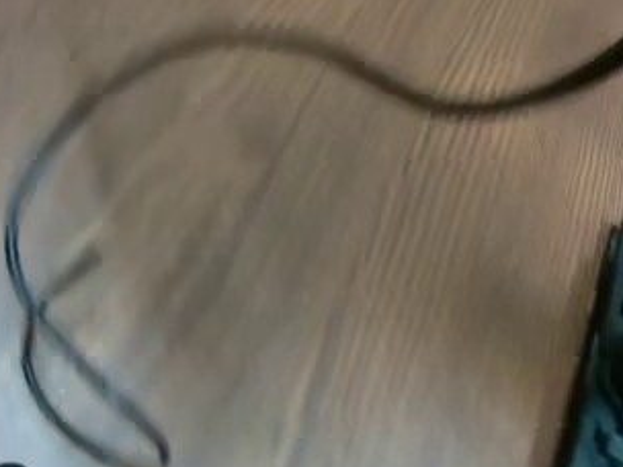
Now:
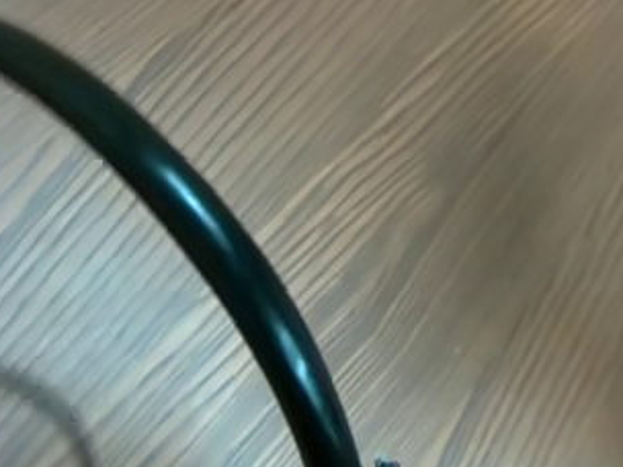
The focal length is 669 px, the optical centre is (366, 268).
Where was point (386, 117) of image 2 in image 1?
[194, 103]
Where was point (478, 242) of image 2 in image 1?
[304, 200]
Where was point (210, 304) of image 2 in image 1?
hidden
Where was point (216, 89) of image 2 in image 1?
[21, 103]
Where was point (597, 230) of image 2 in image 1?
[412, 170]
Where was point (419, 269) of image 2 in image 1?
[253, 233]
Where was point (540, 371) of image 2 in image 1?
[384, 302]
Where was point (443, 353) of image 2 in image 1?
[291, 303]
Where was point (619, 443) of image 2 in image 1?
[468, 350]
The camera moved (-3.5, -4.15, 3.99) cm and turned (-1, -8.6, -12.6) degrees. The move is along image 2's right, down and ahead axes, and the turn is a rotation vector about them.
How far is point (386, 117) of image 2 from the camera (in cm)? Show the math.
Same point in image 1: (194, 103)
Lens distortion: small
With the camera's turn undone = (194, 103) rotated by (1, 8.6, 12.6) degrees = (337, 72)
Disparity in x = 337 - 386 = -49 px
Pixels from centre = 337 - 366 = -29 px
Depth = (focal length * move right - pixels from centre * move ahead) / disparity = (669 * (-3.5) - (-29) * 3.99) / (-49) = (-2341.5 - (-115.71)) / (-49) = -2225.79 / (-49) = 45.4 cm
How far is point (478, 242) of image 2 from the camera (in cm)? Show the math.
Same point in image 1: (304, 200)
Lens distortion: small
With the camera's turn undone = (304, 200) rotated by (1, 8.6, 12.6) degrees = (421, 187)
Disparity in x = 421 - 478 = -57 px
Pixels from centre = 421 - 366 = 55 px
Depth = (focal length * move right - pixels from centre * move ahead) / disparity = (669 * (-3.5) - 55 * 3.99) / (-57) = (-2341.5 - 219.45) / (-57) = -2560.95 / (-57) = 44.9 cm
